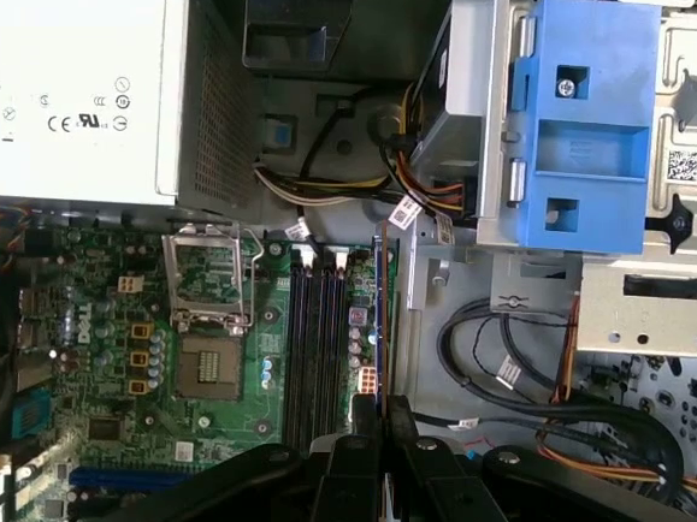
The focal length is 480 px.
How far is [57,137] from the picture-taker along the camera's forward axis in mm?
166

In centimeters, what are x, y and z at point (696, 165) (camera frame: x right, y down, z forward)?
(12.1, -3.3, 16.3)

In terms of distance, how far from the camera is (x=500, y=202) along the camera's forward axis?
16.2 cm

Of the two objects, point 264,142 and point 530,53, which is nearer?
point 530,53

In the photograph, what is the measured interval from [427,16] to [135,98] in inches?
4.56

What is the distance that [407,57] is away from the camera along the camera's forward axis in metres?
0.249

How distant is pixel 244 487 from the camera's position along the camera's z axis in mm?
93

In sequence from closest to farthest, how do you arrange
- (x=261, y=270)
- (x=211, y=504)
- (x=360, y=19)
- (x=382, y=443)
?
(x=211, y=504) < (x=382, y=443) < (x=360, y=19) < (x=261, y=270)

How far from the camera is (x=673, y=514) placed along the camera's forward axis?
82 millimetres

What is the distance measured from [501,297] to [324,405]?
0.431 ft

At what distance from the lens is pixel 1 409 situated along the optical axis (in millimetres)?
256

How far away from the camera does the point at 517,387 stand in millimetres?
314

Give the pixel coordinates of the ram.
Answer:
(381, 328)

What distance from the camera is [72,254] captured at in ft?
1.016

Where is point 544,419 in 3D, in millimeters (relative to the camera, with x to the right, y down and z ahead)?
(131, 106, 315)

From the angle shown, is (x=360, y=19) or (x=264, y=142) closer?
(x=360, y=19)

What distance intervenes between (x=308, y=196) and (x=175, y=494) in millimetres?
235

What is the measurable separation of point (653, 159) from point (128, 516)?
0.183 meters
